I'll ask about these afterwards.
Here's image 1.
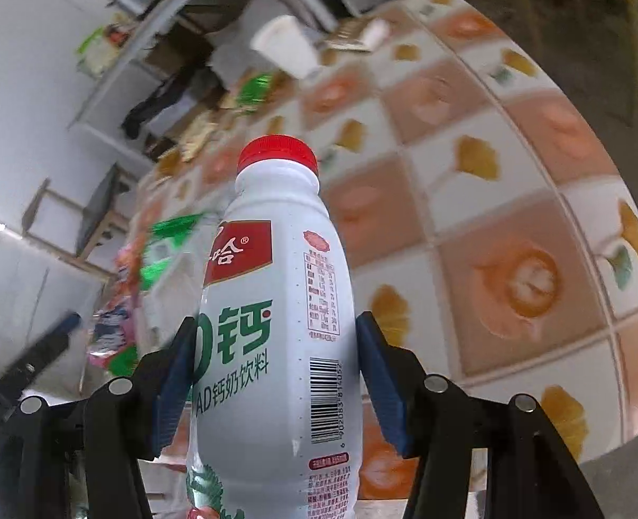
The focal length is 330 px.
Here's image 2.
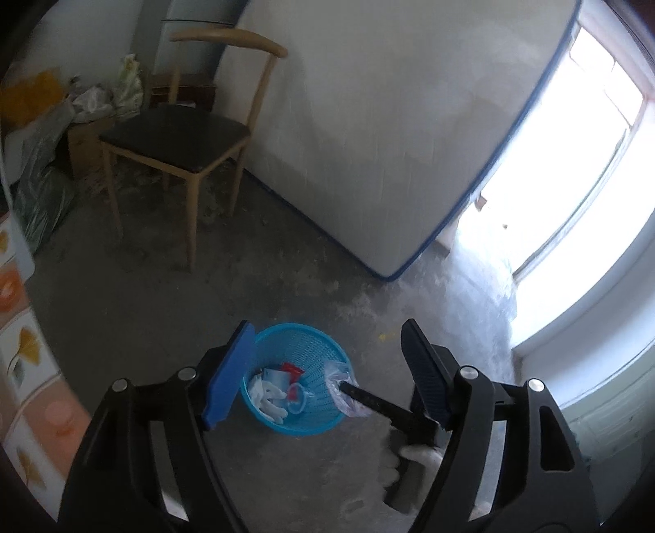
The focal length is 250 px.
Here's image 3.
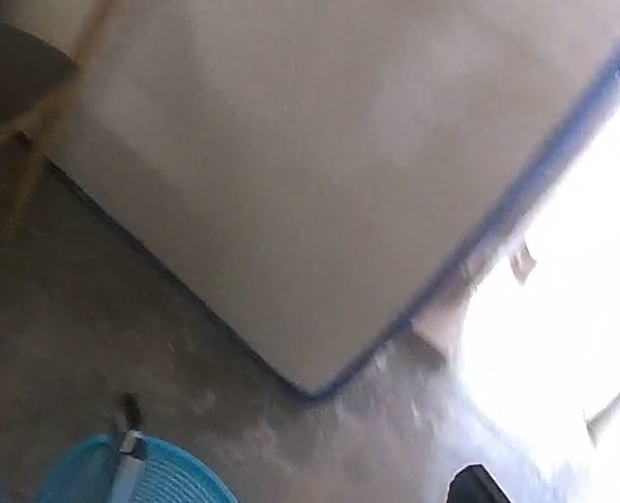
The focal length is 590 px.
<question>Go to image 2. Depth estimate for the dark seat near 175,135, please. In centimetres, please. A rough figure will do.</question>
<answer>53 cm</answer>
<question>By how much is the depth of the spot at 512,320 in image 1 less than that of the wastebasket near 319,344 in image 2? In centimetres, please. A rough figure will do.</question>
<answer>41 cm</answer>
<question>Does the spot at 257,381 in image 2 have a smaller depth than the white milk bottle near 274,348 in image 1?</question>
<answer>No</answer>
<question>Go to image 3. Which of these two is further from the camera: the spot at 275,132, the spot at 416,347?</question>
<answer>The spot at 416,347</answer>
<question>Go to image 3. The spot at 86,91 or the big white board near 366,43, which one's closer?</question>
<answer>The big white board near 366,43</answer>
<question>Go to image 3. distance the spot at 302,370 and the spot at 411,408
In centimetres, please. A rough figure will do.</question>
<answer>43 cm</answer>
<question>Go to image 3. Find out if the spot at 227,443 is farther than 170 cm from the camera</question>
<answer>No</answer>
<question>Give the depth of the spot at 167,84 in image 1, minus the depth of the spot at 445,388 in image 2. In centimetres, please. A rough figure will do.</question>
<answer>116 cm</answer>
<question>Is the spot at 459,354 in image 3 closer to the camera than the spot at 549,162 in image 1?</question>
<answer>No</answer>
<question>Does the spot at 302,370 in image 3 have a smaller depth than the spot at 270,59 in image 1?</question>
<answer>No</answer>
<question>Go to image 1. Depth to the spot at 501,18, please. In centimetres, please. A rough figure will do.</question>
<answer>85 cm</answer>
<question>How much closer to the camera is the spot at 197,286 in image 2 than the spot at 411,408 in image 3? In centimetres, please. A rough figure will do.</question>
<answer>79 cm</answer>
